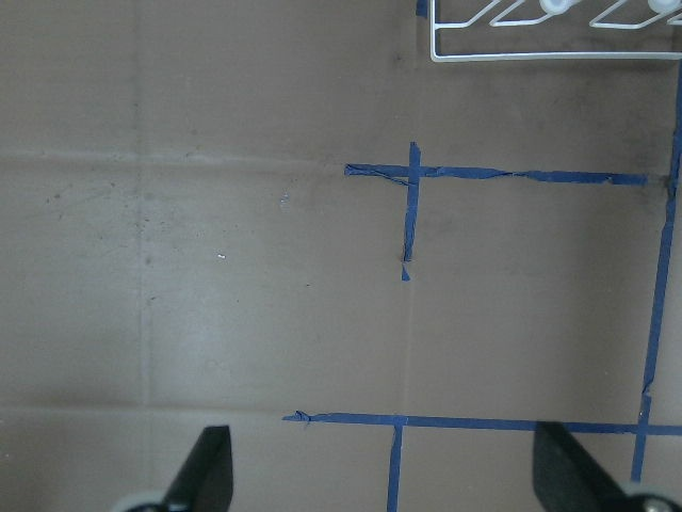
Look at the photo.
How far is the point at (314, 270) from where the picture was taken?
47cm
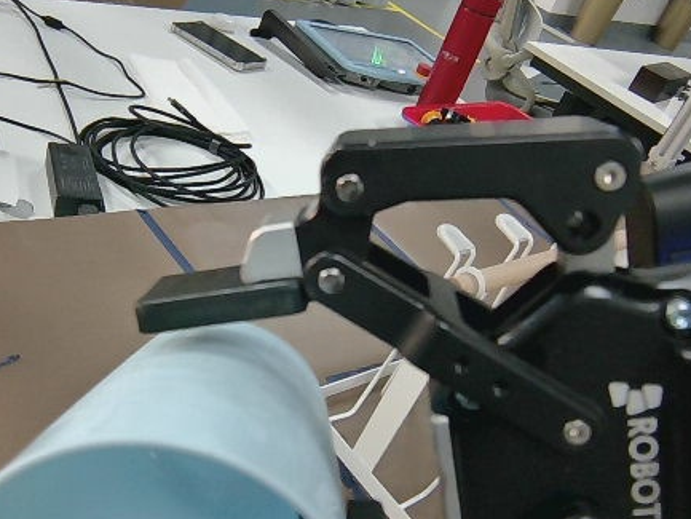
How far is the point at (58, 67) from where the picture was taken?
100cm
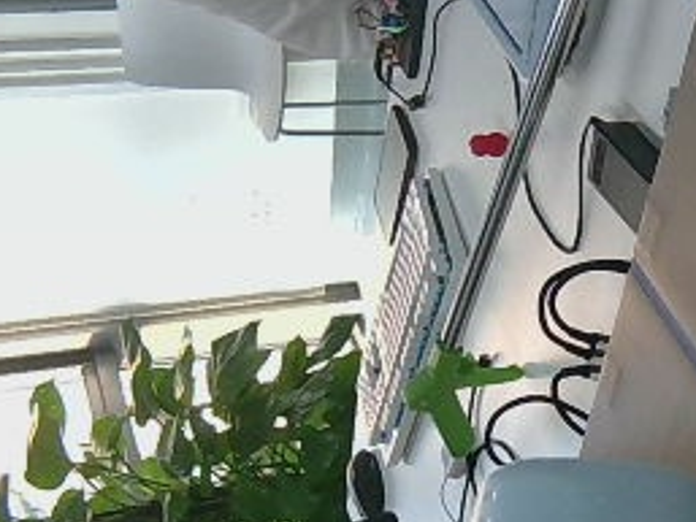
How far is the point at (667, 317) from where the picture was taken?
74cm
